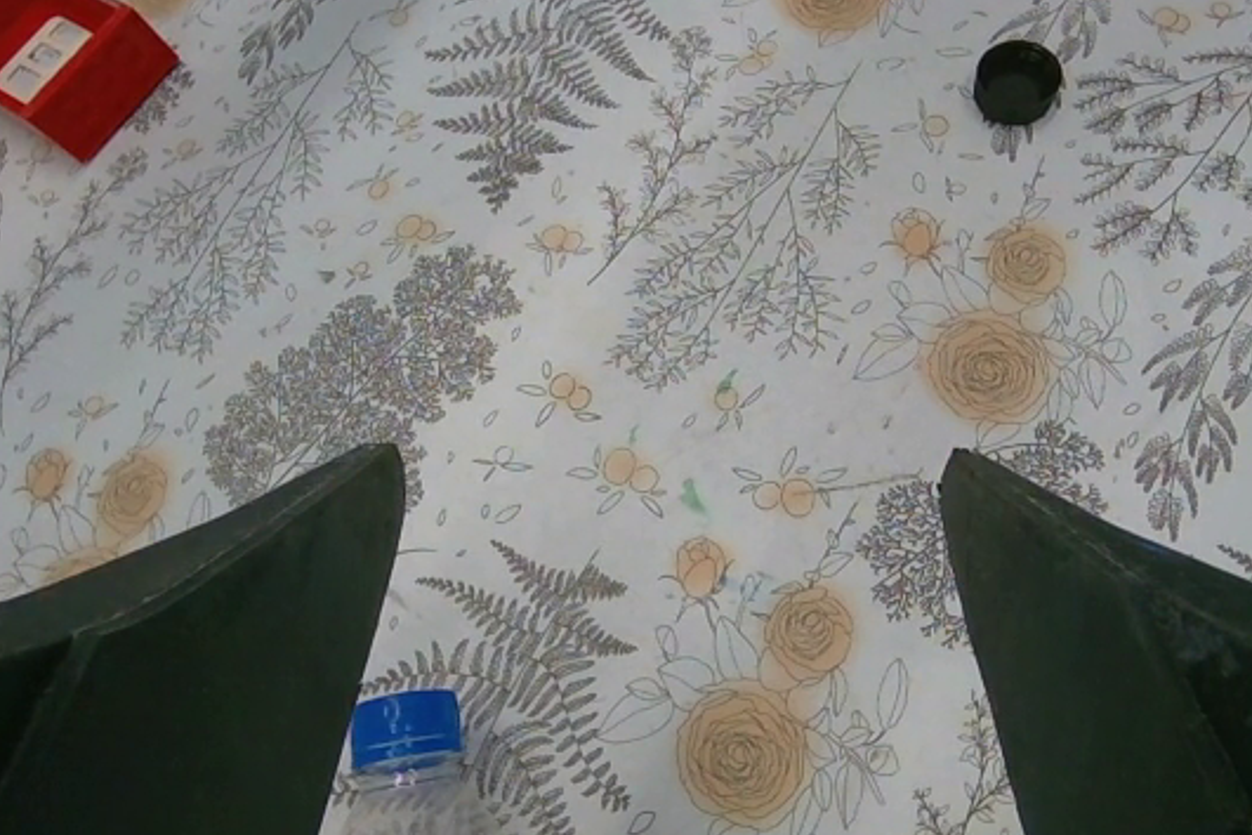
[request] If the black cap @ x=1017, y=81 were turned to face the blue cap @ x=399, y=727, would it be facing to the left or right in the photo?
[reply] Left
[request] In the horizontal range covered by the black cap @ x=1017, y=81 and the blue cap @ x=399, y=727, is the black cap @ x=1017, y=81 at the left or right end?
[reply] Right
